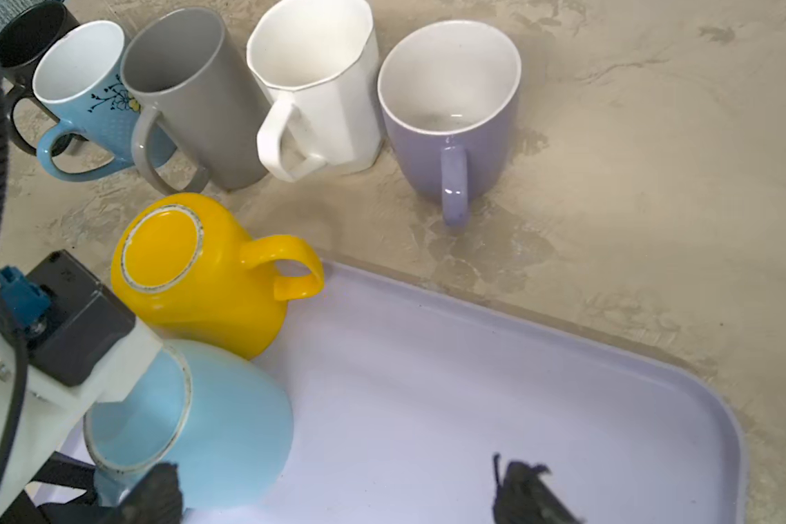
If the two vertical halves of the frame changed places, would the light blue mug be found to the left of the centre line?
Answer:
No.
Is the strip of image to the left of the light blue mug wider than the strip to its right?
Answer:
No.
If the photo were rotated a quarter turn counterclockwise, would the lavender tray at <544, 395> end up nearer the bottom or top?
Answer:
Top.
